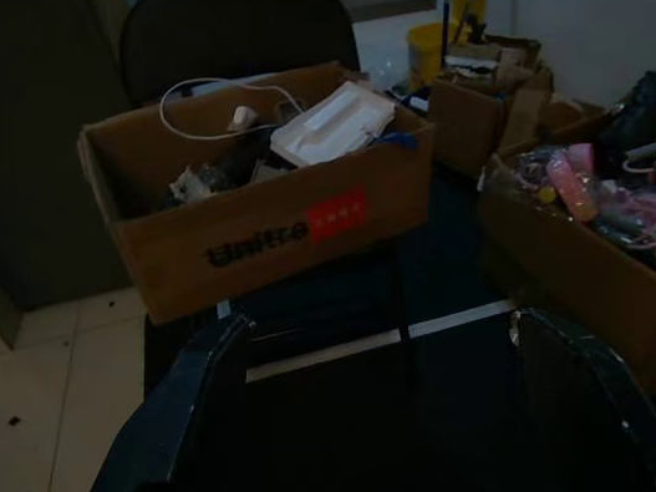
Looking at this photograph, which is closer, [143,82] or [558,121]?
[143,82]

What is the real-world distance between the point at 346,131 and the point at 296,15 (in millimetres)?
303

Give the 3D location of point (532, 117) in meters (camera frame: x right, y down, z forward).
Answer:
(0.512, -0.321, 1.268)

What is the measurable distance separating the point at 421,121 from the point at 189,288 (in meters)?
0.403

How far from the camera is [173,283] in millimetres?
677

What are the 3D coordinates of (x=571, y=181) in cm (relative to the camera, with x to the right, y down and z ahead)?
(42.7, -11.3, 87.8)

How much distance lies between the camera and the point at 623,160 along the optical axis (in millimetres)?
982

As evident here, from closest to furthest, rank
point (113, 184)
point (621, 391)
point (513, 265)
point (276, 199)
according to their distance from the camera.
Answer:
1. point (621, 391)
2. point (276, 199)
3. point (113, 184)
4. point (513, 265)

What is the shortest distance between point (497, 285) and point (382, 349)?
0.327m

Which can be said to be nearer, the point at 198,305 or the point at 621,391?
the point at 621,391

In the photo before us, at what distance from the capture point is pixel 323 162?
674 millimetres

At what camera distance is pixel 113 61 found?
106.6 cm

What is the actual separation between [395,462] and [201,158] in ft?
2.108

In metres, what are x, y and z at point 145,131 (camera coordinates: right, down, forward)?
(-0.302, -0.189, 0.866)

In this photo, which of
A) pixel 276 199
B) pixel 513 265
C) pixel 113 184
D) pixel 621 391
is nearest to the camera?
pixel 621 391

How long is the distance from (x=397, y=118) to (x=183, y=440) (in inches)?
29.96

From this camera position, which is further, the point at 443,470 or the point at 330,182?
the point at 443,470

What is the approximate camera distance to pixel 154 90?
92.0cm

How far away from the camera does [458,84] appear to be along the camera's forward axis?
143.8 centimetres

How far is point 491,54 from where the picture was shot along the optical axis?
1.390 meters

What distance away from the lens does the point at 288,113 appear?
0.797 m

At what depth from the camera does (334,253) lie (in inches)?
30.30

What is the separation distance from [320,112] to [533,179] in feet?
1.404
